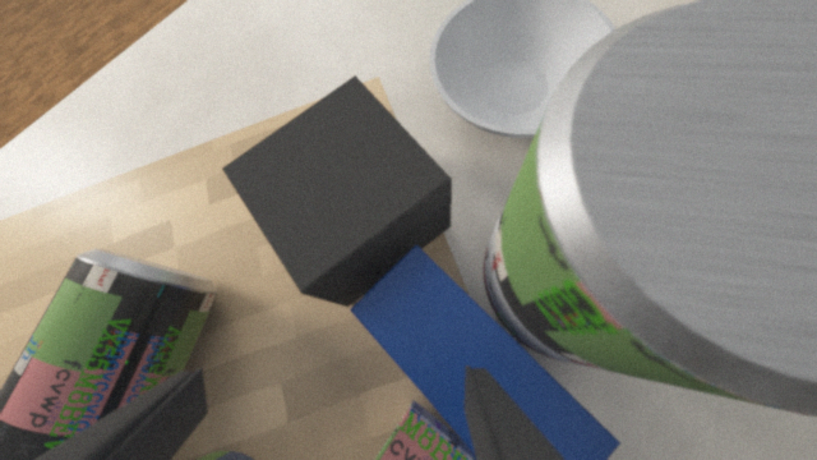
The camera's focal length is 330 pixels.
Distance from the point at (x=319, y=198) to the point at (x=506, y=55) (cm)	14.4
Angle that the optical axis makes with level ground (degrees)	71
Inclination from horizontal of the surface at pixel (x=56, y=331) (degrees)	1
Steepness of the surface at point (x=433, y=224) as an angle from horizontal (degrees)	90
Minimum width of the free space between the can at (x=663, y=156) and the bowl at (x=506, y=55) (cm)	2.4
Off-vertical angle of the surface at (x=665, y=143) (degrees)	90
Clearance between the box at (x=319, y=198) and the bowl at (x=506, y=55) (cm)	3.3
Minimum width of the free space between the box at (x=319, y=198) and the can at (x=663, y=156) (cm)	2.0
